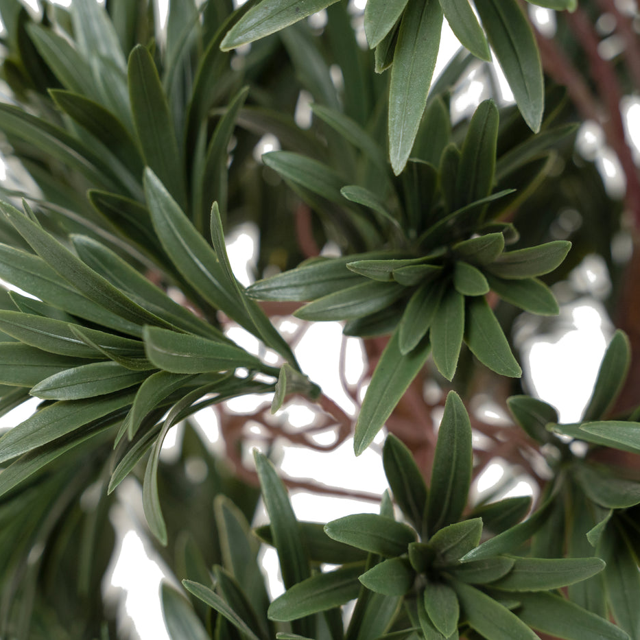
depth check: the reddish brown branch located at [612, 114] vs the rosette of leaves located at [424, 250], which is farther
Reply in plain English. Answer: Looking at the reddish brown branch located at [612, 114] and the rosette of leaves located at [424, 250], the one further back is the reddish brown branch.
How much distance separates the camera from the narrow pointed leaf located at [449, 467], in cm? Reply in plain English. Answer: The narrow pointed leaf located at [449, 467] sits 41.7 centimeters from the camera.
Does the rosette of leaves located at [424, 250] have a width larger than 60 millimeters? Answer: Yes
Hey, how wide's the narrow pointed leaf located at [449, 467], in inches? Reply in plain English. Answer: Side to side, the width of the narrow pointed leaf located at [449, 467] is about 0.6 inches.
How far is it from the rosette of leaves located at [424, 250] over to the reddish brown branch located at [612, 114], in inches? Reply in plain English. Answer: The Euclidean distance from the rosette of leaves located at [424, 250] to the reddish brown branch located at [612, 114] measures 6.9 inches.
